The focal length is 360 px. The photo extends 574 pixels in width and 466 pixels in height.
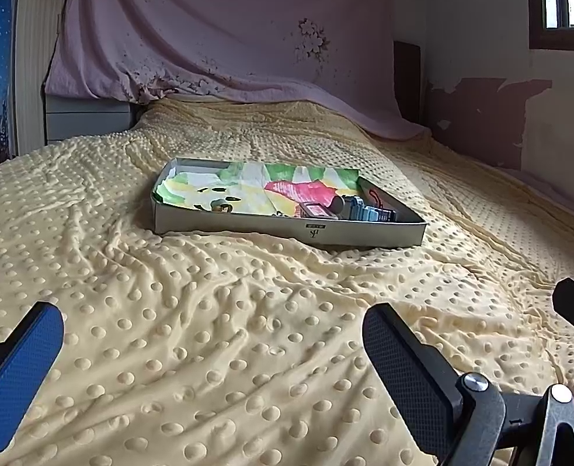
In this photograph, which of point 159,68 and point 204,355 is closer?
point 204,355

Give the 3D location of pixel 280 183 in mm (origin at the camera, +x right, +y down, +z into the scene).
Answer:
(-11, -85, 622)

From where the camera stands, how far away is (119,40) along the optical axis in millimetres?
1325

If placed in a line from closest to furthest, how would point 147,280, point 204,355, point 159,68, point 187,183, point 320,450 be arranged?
point 320,450
point 204,355
point 147,280
point 187,183
point 159,68

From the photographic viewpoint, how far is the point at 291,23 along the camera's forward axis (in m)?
1.622

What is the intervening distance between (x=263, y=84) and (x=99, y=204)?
3.835 feet

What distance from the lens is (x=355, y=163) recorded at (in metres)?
0.844

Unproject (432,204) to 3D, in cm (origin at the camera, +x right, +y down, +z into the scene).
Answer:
(36.8, -6.3, 84.6)

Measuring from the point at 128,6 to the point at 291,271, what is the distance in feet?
5.517

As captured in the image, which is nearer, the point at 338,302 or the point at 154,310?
the point at 154,310

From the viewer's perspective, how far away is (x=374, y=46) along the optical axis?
1715mm

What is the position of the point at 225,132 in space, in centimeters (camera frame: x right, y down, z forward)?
(-18.3, -30.3, 104.9)

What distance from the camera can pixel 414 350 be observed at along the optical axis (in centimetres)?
8.6

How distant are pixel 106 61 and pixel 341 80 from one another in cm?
115.3

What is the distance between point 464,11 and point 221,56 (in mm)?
1252

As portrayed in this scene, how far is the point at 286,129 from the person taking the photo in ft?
3.880

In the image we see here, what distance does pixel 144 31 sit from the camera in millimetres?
1390

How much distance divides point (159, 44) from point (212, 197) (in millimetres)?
1280

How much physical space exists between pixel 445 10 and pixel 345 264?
182.7 cm

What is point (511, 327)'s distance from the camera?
0.302 meters

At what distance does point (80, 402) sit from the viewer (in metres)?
0.170

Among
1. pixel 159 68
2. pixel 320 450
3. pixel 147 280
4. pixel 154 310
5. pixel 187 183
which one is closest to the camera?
pixel 320 450
